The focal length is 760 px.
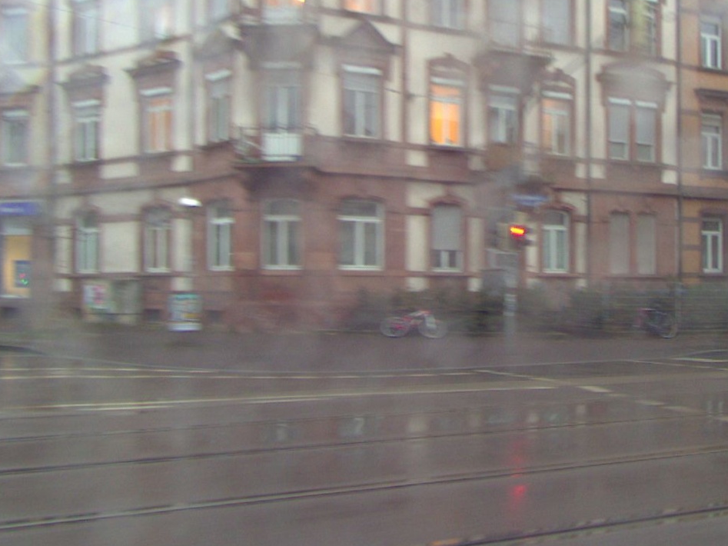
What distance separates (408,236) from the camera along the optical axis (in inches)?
909

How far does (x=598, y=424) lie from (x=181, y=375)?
12735mm

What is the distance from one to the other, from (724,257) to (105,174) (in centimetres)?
2234

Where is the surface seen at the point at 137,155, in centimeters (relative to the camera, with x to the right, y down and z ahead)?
(-740, -370, 2513)

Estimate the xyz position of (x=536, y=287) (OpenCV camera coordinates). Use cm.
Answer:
(471, 39, 2051)

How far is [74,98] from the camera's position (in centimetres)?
2694

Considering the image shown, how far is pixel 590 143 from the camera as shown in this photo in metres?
25.3

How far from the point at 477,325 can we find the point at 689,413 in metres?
11.8

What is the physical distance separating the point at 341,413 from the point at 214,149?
15549mm

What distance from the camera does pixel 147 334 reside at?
21333mm

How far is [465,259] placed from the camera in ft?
77.7

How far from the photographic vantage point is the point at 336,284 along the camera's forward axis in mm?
21979

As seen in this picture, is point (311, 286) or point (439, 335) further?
point (311, 286)

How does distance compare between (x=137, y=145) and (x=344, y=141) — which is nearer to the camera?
(x=344, y=141)

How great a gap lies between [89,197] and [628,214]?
18677mm

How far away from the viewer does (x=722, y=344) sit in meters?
17.9

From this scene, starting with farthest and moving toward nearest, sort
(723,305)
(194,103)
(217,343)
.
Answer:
(194,103) → (723,305) → (217,343)

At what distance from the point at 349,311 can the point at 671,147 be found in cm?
1353

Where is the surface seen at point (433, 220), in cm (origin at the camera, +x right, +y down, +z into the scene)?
(216, -159, 2359)

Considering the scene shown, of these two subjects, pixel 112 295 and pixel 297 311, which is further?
pixel 112 295

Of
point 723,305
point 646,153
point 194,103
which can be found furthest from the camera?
point 646,153

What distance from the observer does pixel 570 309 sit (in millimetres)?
22276

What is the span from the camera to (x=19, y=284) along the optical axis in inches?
1116
